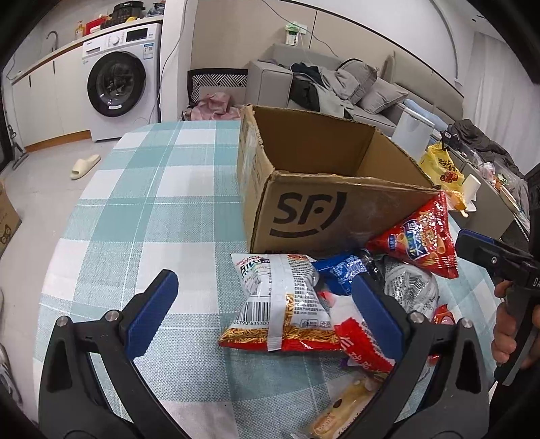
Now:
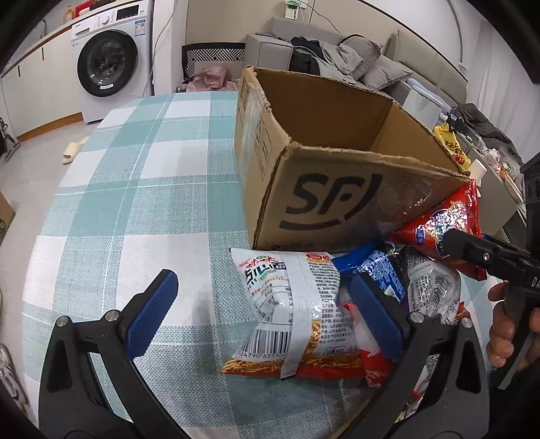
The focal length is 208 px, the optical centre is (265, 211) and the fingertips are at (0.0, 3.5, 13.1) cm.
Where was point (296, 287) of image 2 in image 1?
[276, 273]
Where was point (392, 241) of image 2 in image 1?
[367, 248]
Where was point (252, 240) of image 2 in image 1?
[249, 246]
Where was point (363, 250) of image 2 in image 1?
[342, 255]
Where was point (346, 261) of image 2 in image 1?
[325, 264]
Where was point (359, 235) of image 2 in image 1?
[339, 243]
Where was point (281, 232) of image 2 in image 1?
[271, 239]
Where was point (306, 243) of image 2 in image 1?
[293, 250]
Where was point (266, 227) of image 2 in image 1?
[259, 235]
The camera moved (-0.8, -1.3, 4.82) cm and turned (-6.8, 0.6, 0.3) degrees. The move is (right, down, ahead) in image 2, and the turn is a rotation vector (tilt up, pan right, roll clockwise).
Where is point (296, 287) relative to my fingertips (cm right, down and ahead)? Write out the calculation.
Match in image 1: (276, 273)
Lens distortion: small
Corrected for the turn = (276, 273) rotated by (6.8, -0.6, -0.3) degrees = (274, 247)
Parallax in y = 247 - 287 = -40 px
Pixels from centre = 247 - 211 = 36 px
Depth = (focal length * move down - pixels from centre * move ahead) / parallax = (208 * (-1.3) - 36 * 4.82) / (-40) = (-270.4 - 173.52) / (-40) = -443.92 / (-40) = 11.1 cm
Right of the camera ≈ 1.8 cm
Down from the camera ≈ 4.3 cm
From the fingertips = (right, down, depth) - fingertips = (1.8, 4.3, 11.1) - (0.0, 3.5, 13.1) = (1.8, 0.8, -2.0) cm
Between the fingers? yes
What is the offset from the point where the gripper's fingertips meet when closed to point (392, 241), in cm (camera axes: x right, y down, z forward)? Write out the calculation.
Match in image 1: (367, 248)
Lens distortion: too large to triangulate
Depth ≈ 19.4 cm
Right of the camera ≈ 13.8 cm
Down from the camera ≈ 3.2 cm
From the fingertips = (right, down, depth) - fingertips = (13.8, 3.2, 19.4) - (0.0, 3.5, 13.1) = (13.8, -0.3, 6.3) cm
Between the fingers? no
